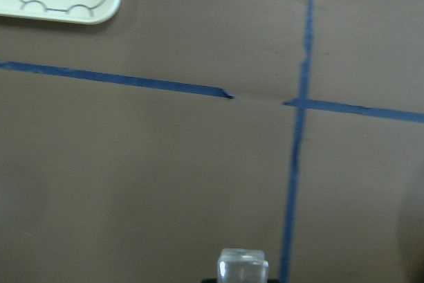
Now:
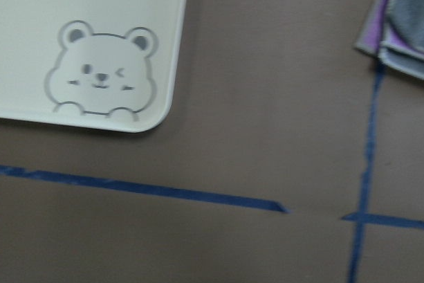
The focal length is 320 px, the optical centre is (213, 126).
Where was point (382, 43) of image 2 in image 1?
out of view
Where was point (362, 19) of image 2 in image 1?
out of view
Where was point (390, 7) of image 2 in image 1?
out of view
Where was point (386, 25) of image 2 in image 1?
out of view
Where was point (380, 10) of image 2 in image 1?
out of view
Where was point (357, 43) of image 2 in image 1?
out of view
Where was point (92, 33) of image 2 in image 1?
out of view
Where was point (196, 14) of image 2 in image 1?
out of view
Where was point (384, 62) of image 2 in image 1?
out of view
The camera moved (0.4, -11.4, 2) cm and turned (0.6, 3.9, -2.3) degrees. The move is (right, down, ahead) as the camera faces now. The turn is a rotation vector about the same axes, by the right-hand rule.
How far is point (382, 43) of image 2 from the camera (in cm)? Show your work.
Match in image 1: out of view, so can't triangulate
Depth by eye ~ 33.0 cm
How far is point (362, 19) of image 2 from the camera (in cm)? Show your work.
Match in image 1: out of view, so can't triangulate
Depth by eye ~ 34.0 cm
